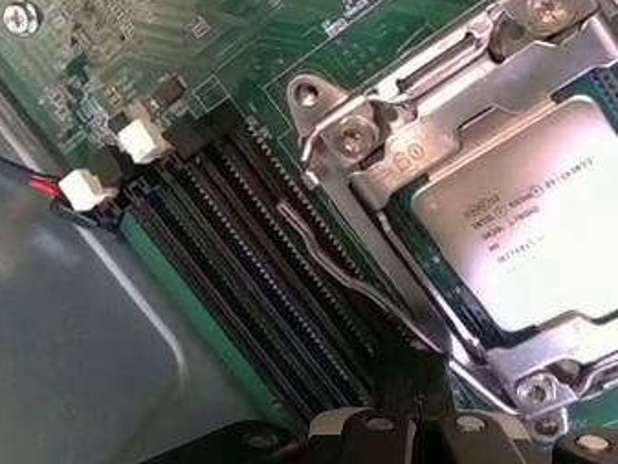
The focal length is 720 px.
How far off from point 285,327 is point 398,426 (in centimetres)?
7.0

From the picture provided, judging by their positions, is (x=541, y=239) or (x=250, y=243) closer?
(x=541, y=239)

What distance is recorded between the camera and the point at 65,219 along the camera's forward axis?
17.5 centimetres

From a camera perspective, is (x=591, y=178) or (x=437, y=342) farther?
(x=437, y=342)

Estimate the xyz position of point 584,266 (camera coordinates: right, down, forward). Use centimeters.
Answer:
(5.6, 0.7, 14.5)

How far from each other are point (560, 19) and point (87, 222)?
4.51 inches

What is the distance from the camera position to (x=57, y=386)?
0.510 ft

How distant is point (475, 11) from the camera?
0.444 feet

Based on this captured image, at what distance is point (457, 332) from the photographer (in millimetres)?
164

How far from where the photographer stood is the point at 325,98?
0.154 meters

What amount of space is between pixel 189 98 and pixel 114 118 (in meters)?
0.021

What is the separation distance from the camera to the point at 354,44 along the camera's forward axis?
0.486ft

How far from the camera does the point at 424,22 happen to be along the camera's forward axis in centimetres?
14.2

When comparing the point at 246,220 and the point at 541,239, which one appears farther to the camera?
the point at 246,220

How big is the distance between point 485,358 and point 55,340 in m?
0.094

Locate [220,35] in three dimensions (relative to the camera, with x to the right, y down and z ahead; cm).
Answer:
(-1.9, -4.3, 15.6)

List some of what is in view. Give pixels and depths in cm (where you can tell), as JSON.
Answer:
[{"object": "cpu", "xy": [567, 230], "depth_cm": 14.3}, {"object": "thin wire lever", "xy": [334, 274]}]

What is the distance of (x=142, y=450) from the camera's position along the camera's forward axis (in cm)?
16.5
